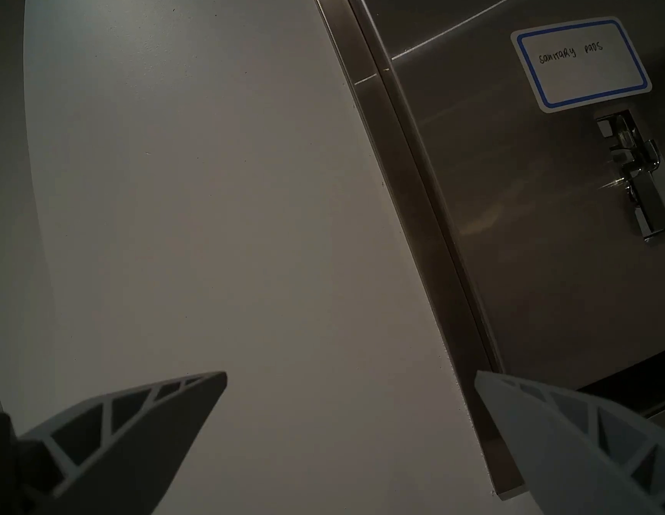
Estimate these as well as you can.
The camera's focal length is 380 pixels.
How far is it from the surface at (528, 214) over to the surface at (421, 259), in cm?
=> 7.2 cm
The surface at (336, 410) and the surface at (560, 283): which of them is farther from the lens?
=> the surface at (336, 410)
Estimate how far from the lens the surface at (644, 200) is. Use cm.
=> 21.4 cm
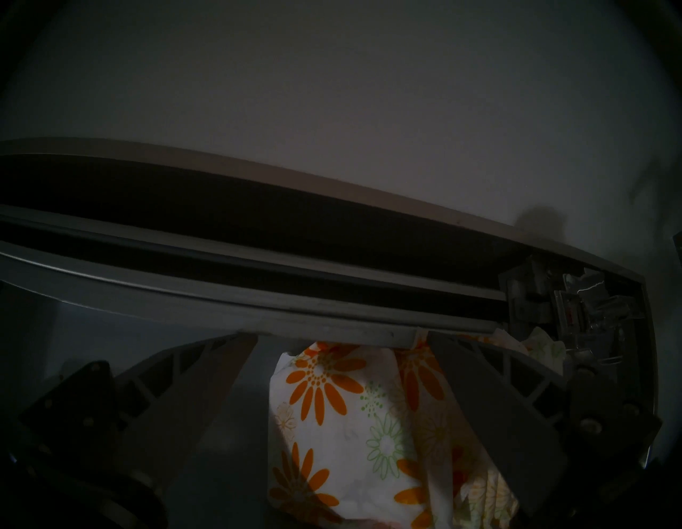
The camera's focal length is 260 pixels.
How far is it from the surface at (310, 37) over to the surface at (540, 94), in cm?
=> 32.8 cm
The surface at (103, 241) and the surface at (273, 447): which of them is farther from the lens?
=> the surface at (273, 447)
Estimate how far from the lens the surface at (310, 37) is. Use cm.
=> 26.5 cm
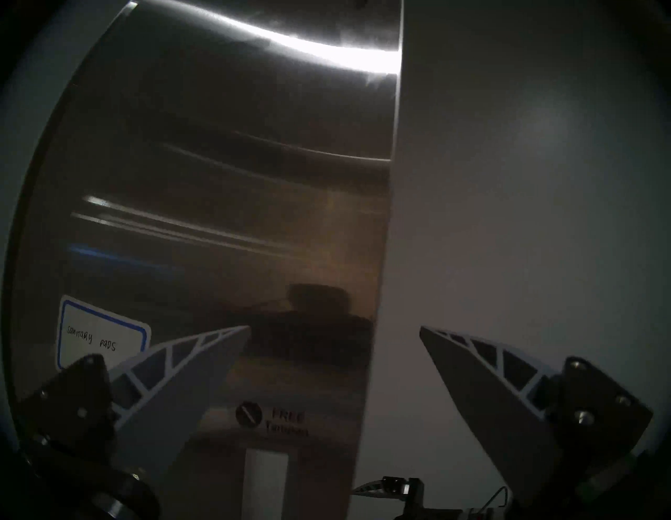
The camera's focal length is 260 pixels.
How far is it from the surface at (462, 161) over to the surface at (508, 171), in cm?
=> 13.2 cm
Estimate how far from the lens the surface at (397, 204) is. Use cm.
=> 62.7 cm
